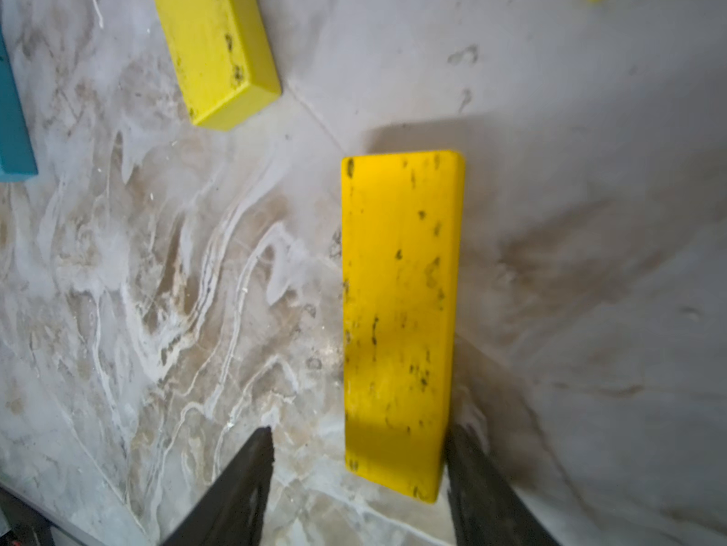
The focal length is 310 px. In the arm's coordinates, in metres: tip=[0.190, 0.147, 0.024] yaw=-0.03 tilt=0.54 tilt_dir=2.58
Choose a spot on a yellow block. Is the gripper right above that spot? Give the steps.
Yellow block: pixel (401, 191)
Spot straight below the gripper: (362, 444)
Gap right in the image ~ 0.011 m
Gap up in the image ~ 0.071 m
Image right, in the arm's axes = (cos(yaw), sin(yaw)) = (cos(-0.03), sin(-0.03)) = (1.000, -0.030)
Image up, in the arm's axes = (-sin(yaw), cos(yaw)) = (0.030, 1.000)
Move = gap right * image right + gap up * image up = 0.011 * (1.000, -0.030) + 0.071 * (0.030, 1.000) = (0.013, 0.071) m
Goal = tip + move = (0.190, 0.147) + (0.013, 0.071) = (0.203, 0.218) m
Length of the move = sqrt(0.013**2 + 0.071**2) = 0.072 m
Lined up (within 0.02 m)? 0.072 >= 0.02, so no
